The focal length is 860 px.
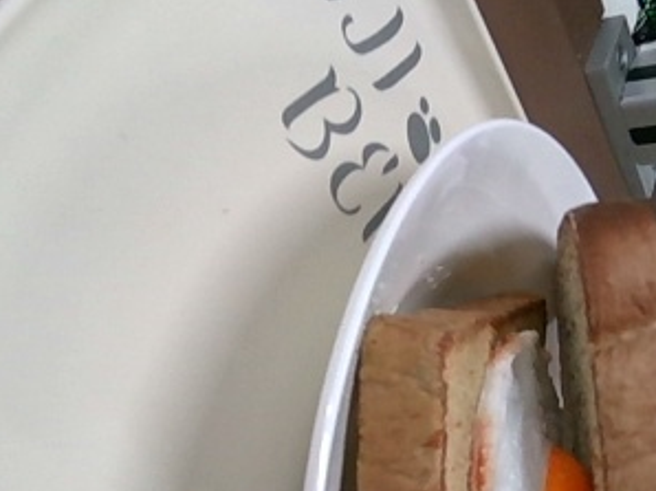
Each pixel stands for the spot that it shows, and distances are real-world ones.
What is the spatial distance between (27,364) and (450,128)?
0.157 m

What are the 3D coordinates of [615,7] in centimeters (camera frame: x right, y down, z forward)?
(13.4, -11.0, 40.3)

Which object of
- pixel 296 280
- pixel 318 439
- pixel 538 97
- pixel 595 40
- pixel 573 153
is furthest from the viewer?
pixel 595 40

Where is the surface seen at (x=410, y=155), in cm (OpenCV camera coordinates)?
(2.4, -2.5, 24.4)

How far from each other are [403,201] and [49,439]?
0.084 metres

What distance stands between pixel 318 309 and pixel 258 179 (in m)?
0.035

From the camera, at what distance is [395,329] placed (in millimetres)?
155

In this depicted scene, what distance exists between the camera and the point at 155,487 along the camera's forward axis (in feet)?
0.538

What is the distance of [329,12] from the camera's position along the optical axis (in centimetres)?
21.8

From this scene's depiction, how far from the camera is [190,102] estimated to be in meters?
0.179

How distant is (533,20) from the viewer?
1.068 feet

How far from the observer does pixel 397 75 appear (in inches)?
9.48

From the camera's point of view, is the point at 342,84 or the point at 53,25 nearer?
the point at 53,25

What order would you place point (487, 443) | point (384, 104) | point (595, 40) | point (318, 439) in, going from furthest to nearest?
point (595, 40), point (384, 104), point (487, 443), point (318, 439)

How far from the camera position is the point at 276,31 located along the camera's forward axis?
0.202 m

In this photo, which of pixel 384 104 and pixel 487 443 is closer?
pixel 487 443

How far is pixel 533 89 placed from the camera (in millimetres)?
323

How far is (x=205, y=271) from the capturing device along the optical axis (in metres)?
0.179

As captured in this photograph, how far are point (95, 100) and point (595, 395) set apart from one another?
0.115m

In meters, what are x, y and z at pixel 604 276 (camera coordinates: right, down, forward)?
(0.060, 0.007, 0.181)

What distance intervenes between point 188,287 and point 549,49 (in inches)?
8.46

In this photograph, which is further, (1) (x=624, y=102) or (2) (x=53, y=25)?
(1) (x=624, y=102)
